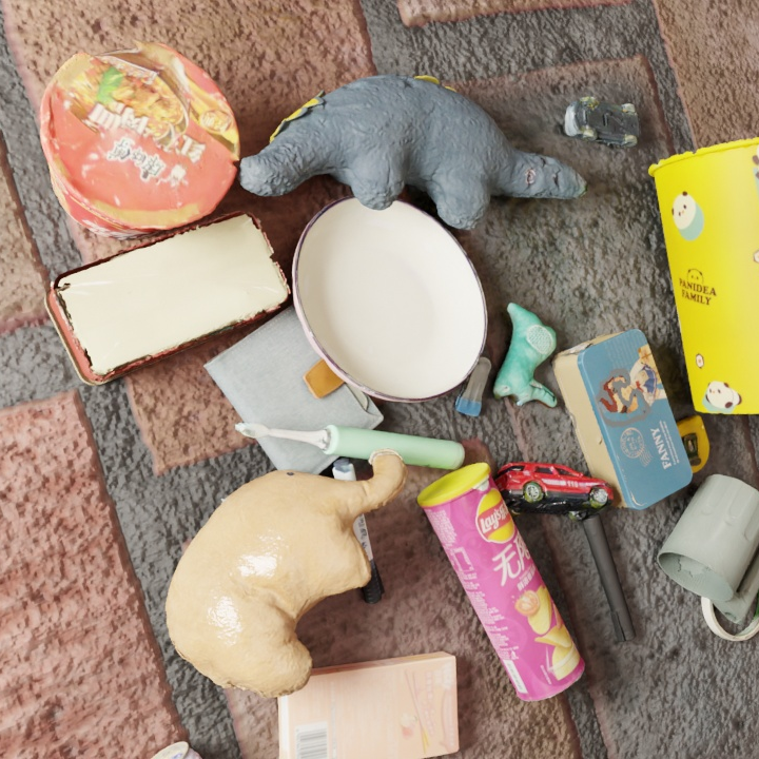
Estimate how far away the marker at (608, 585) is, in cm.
96.3
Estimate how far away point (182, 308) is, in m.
0.72
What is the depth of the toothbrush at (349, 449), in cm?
81.9
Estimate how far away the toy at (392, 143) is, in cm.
85.2
